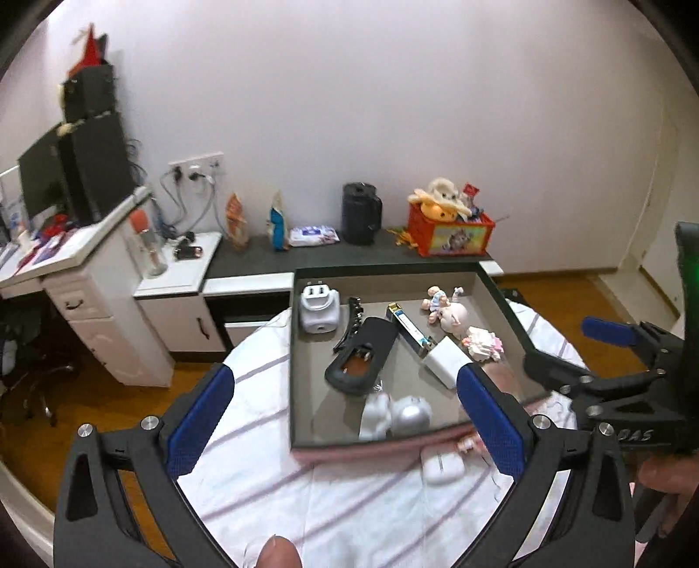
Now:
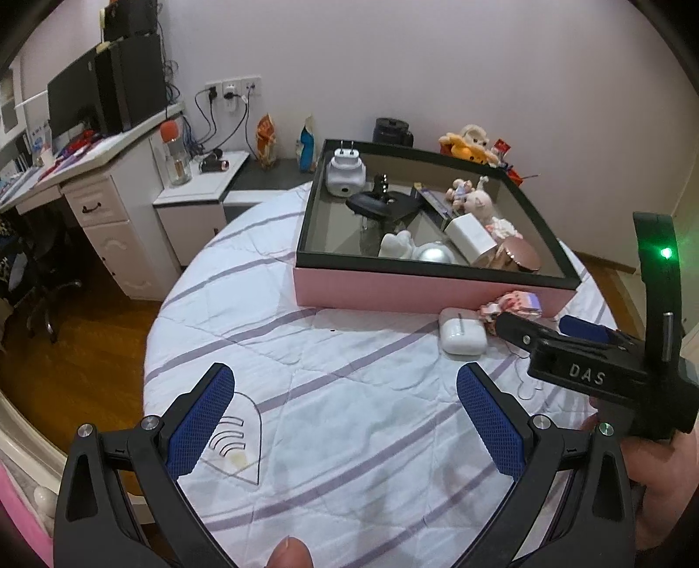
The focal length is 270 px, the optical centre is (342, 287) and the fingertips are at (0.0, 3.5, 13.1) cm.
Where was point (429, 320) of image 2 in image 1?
[413, 458]
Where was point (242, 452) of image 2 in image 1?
out of view
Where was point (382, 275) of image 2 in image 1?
[366, 447]
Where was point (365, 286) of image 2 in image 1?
[352, 451]
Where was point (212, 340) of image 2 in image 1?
[231, 502]
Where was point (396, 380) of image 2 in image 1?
[387, 516]
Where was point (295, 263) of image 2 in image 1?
[288, 434]
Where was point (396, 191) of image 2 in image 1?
[372, 317]
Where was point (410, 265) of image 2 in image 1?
[388, 440]
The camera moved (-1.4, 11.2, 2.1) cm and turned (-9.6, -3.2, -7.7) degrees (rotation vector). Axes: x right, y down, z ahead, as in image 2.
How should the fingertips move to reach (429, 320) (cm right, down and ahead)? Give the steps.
Same point in image 1: (413, 458)
Lens distortion: too large to triangulate
Estimated depth ≈ 22.7 cm
Right of the camera ≈ 7.6 cm
Down from the camera ≈ 2.9 cm
Offset = (right, down, depth) − fingertips = (7.6, 2.9, 22.7) − (0.0, 3.5, 13.1) = (7.6, -0.6, 9.6) cm
Between the fingers? no
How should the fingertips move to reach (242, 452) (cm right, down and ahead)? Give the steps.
Same point in image 1: out of view, so can't triangulate
Estimated depth ≈ 14.5 cm
Right of the camera ≈ -6.7 cm
Down from the camera ≈ 11.0 cm
Offset = (right, down, depth) − fingertips = (-6.7, 11.0, 14.5) − (0.0, 3.5, 13.1) = (-6.7, 7.5, 1.4) cm
Between the fingers? no
